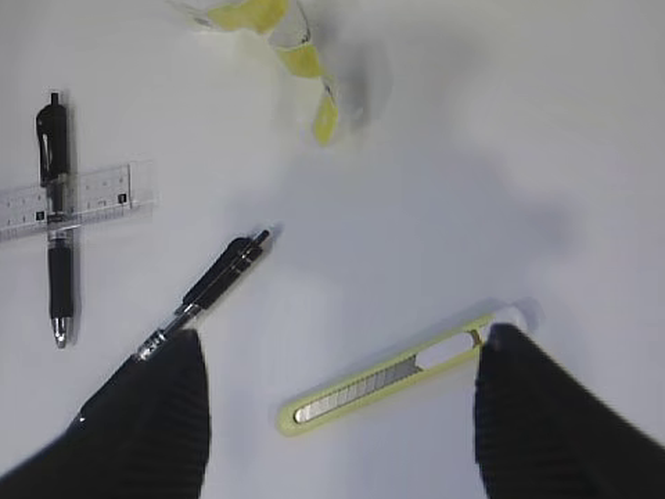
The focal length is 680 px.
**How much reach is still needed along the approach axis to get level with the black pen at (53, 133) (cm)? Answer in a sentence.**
The fingertips would draw even with the black pen at (53, 133) after a forward move of 27.9 cm.

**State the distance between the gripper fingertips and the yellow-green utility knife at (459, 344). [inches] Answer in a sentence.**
The straight-line distance between the gripper tips and the yellow-green utility knife at (459, 344) is 7.9 in.

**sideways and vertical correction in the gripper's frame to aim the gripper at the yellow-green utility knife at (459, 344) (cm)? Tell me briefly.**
Shift 5.8 cm right and 11.4 cm down.

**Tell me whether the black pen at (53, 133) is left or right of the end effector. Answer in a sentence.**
To line up with the black pen at (53, 133), the gripper must shift left.

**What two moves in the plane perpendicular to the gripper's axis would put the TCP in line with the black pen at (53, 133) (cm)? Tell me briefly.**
Go 15.7 cm left and 5.3 cm down.

